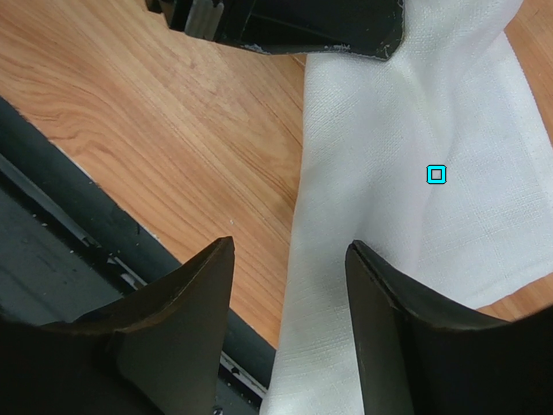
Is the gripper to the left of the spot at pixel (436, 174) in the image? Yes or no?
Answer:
Yes
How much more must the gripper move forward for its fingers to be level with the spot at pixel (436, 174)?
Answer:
0.044 m
